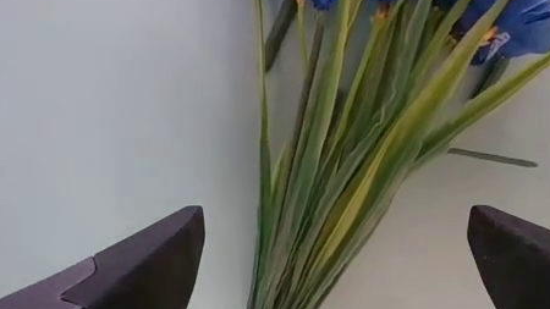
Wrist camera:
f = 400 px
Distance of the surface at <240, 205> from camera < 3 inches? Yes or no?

No.

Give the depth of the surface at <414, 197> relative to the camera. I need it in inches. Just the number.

5

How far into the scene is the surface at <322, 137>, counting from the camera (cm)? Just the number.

11

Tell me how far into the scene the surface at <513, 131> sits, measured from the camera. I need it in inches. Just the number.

5

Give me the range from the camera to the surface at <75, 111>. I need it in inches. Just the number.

6

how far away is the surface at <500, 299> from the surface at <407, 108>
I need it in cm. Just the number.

5

